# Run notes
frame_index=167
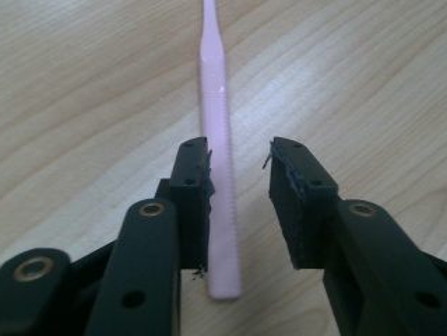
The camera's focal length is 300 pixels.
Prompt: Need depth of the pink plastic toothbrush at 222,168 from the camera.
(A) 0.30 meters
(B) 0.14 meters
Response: (B) 0.14 meters

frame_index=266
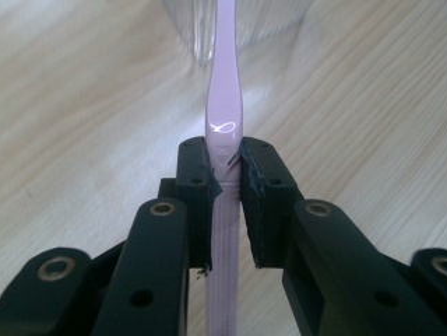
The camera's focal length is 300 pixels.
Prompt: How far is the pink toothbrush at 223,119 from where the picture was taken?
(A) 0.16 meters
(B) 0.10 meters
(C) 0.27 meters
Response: (B) 0.10 meters

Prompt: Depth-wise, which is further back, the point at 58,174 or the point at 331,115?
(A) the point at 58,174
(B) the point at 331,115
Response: (B) the point at 331,115

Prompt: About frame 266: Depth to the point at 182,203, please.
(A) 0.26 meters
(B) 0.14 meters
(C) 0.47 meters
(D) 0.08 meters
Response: (D) 0.08 meters

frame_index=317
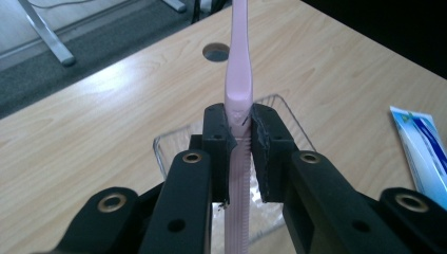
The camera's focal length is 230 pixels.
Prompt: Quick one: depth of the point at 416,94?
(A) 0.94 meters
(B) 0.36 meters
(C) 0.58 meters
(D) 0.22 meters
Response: (B) 0.36 meters

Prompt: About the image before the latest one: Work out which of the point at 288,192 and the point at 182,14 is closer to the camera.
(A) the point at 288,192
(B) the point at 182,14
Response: (A) the point at 288,192

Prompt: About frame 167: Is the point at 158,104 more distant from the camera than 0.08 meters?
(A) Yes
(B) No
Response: (A) Yes

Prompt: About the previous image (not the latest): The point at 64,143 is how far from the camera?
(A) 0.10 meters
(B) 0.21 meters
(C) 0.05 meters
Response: (B) 0.21 meters

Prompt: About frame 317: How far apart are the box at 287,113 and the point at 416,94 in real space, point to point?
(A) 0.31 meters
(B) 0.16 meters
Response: (A) 0.31 meters

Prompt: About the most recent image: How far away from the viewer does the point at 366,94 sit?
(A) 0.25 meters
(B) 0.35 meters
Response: (B) 0.35 meters

